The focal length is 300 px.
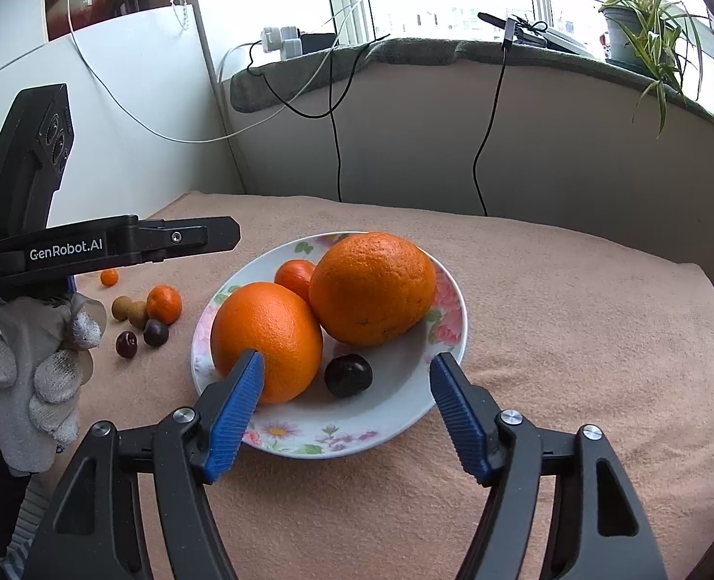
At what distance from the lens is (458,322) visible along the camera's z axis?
0.551 ft

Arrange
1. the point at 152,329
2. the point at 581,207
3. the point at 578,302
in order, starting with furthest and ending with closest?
the point at 581,207, the point at 152,329, the point at 578,302

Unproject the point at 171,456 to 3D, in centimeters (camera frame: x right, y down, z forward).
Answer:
(-4.4, 4.1, 5.4)

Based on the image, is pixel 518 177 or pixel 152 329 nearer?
pixel 152 329

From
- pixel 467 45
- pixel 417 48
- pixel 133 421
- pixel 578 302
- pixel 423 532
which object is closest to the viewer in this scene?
pixel 423 532

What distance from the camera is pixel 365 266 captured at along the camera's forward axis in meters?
0.15

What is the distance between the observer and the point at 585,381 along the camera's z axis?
0.490 ft

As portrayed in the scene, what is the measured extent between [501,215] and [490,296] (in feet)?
0.83

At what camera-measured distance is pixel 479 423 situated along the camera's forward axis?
0.241 feet

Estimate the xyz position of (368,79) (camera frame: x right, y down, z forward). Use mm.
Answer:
(19, -300, 357)

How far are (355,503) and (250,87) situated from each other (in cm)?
59.5

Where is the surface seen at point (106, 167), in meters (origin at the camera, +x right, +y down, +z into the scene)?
(-0.394, -0.189, 0.325)

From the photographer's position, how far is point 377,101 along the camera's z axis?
1.228 ft

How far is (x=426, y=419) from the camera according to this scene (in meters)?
0.16

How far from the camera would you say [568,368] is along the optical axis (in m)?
0.16

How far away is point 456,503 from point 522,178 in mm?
401

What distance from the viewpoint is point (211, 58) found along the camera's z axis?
0.42 meters

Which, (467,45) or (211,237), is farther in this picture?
(467,45)

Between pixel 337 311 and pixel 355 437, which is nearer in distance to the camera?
pixel 355 437

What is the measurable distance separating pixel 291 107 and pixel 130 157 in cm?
28.8

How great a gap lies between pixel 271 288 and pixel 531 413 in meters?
0.17

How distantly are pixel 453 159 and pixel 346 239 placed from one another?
1.004ft

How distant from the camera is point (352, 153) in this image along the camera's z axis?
448mm
